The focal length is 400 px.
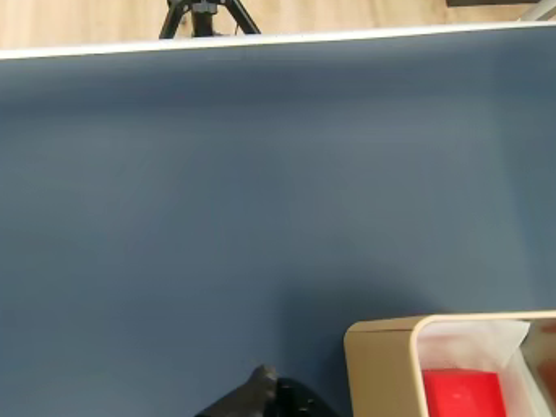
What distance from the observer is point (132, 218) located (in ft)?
0.674

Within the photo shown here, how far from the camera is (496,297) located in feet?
0.738

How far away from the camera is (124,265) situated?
0.652ft

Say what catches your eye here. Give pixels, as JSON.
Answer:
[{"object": "black tripod", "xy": [203, 7]}, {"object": "box", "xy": [384, 393]}, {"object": "wooden floor", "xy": [308, 2]}]

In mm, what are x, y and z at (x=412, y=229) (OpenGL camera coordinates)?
(68, -12, -228)

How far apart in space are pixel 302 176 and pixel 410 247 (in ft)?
0.220

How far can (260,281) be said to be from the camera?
20.9 centimetres

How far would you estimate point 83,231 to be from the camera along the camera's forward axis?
200 millimetres

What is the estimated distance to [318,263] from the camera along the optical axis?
0.709ft

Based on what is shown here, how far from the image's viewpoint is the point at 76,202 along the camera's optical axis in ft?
0.666

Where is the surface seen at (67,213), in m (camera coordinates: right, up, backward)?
(-0.115, -0.003, -0.200)

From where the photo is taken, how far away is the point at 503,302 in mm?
225
